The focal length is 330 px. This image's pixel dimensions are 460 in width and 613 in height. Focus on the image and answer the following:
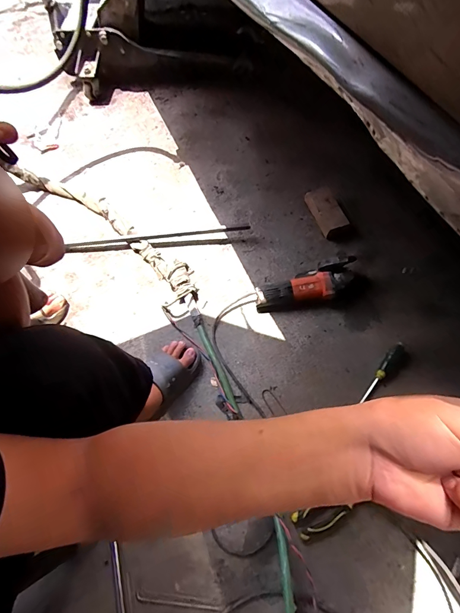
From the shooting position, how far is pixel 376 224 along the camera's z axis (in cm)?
100.0

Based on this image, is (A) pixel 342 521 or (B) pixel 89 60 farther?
(B) pixel 89 60

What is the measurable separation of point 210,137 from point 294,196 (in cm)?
34.6

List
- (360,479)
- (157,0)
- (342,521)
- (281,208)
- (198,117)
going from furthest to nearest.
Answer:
(157,0) > (198,117) > (281,208) > (342,521) > (360,479)

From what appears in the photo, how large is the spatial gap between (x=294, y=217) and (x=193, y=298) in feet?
1.31

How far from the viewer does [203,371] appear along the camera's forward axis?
857mm

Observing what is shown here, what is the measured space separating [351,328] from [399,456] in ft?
2.31

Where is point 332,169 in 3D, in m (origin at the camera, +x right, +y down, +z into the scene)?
(0.321, -0.430, 1.045)

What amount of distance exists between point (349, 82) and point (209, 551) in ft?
2.73

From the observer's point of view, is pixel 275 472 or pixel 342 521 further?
pixel 342 521

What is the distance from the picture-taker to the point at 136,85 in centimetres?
120.5

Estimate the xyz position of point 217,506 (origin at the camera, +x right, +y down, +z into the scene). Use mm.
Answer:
(-10, 153, 260)

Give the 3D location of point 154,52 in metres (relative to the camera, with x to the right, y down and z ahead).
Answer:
(-0.259, -0.866, 1.114)

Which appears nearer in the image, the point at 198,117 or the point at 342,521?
the point at 342,521

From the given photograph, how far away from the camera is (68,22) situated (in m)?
1.06

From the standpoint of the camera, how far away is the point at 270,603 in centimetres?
66.8

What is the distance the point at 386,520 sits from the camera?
728mm

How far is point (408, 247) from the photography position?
0.96 metres

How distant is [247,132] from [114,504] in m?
1.14

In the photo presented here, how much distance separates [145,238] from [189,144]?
381 mm

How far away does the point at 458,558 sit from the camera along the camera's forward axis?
70.2cm

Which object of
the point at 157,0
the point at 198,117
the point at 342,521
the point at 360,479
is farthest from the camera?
the point at 157,0

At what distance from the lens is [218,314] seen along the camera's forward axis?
92.0cm
